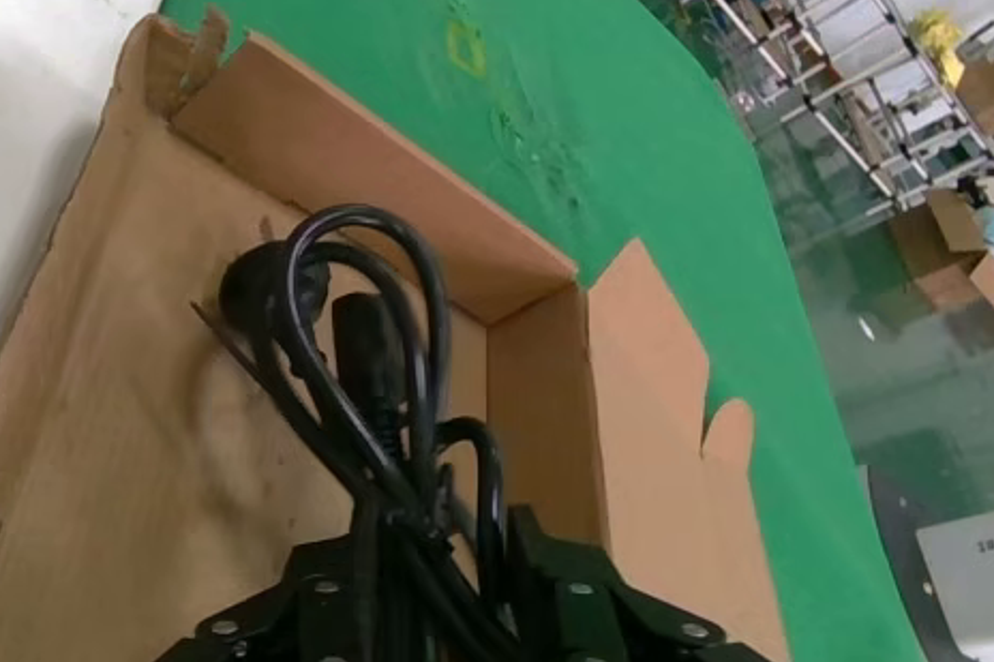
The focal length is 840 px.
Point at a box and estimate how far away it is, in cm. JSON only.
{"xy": [937, 236], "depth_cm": 466.5}
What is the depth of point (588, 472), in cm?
30.8
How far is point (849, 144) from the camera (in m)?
4.804
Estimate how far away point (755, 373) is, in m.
0.572
